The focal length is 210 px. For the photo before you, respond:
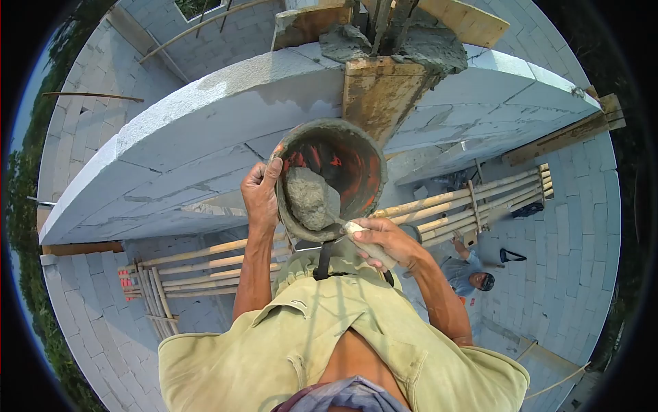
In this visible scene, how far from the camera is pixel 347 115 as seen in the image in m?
0.432

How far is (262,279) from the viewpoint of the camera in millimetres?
374

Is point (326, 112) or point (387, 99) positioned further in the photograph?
point (326, 112)

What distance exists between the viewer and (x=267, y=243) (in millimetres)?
372

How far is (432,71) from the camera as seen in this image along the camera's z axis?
28.1 centimetres

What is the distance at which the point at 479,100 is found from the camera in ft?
1.556

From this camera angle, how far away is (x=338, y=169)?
547mm

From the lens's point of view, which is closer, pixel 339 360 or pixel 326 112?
pixel 339 360

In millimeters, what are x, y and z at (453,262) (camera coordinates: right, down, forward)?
(1327, 621, 1945)

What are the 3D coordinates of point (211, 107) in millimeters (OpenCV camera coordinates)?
(-203, -167, 292)

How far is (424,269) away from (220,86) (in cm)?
48.2

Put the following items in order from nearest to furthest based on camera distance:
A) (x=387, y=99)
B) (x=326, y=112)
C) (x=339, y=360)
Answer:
(x=339, y=360) < (x=387, y=99) < (x=326, y=112)

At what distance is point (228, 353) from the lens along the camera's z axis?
0.191m

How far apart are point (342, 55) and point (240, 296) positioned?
0.470 m

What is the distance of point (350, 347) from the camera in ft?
0.673

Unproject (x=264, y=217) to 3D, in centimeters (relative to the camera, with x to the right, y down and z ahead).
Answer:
(-11.2, 2.1, 34.8)

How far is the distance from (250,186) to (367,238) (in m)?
0.221

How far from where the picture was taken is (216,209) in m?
1.528

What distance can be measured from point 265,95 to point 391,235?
32.1 cm

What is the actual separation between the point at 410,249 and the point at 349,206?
193 mm

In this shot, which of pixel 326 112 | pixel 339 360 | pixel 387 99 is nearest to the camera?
pixel 339 360

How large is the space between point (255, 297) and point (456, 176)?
3.431 meters
